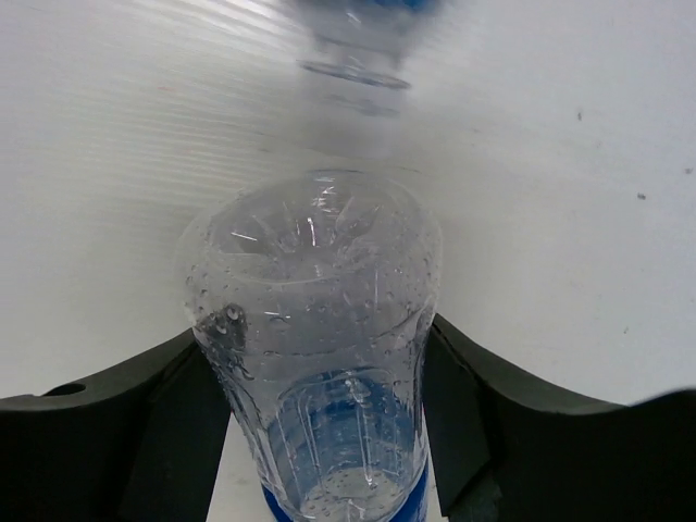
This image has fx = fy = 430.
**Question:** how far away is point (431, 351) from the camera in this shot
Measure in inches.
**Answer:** It's roughly 4.8 inches from the lens.

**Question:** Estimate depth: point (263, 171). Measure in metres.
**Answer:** Somewhere near 0.165 metres.

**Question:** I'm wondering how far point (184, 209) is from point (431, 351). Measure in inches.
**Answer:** Just about 4.3 inches.

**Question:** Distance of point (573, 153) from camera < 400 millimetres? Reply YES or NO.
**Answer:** YES

